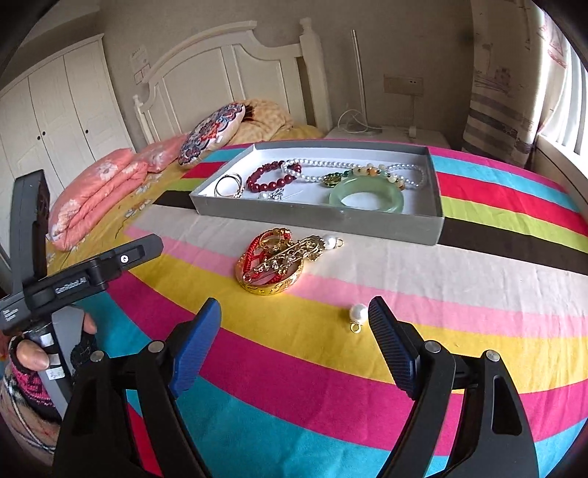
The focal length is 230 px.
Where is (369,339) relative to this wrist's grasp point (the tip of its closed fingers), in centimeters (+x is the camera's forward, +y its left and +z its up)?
(0.8, -4.9, -2.8)

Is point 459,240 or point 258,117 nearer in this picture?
point 459,240

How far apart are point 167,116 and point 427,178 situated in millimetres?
1725

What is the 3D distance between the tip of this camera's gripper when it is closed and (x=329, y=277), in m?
0.059

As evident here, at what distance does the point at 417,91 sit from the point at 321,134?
1.631 feet

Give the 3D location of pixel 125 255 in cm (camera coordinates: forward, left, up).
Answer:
(12.7, 11.9, -0.8)

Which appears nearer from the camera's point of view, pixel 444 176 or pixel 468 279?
pixel 468 279

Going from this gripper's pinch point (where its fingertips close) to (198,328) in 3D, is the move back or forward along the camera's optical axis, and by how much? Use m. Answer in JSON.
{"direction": "back", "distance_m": 0.046}

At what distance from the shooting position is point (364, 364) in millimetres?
125

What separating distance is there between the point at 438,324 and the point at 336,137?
2.809ft

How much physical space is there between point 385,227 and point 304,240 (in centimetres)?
7.3

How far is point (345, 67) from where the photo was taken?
0.763 meters

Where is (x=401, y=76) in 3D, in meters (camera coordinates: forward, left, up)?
(0.696, -0.456, 0.713)

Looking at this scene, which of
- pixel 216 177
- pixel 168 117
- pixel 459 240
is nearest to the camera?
pixel 459 240

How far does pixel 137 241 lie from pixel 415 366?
184 millimetres

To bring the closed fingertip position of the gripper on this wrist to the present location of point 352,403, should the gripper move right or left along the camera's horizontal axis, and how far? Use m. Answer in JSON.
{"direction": "right", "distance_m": 0.033}

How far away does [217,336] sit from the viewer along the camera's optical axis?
15.9 cm

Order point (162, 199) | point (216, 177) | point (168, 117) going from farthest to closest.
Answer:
1. point (168, 117)
2. point (162, 199)
3. point (216, 177)

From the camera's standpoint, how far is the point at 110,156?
889 mm

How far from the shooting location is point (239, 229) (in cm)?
25.0

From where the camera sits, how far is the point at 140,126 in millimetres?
1478

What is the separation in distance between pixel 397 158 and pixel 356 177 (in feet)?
0.348

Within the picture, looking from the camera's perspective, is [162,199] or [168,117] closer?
[162,199]

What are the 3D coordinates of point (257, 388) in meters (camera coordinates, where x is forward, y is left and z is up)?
(0.125, 0.025, -0.095)

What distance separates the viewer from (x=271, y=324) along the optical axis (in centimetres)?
16.0

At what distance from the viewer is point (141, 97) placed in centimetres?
123.3

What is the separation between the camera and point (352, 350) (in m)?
0.134
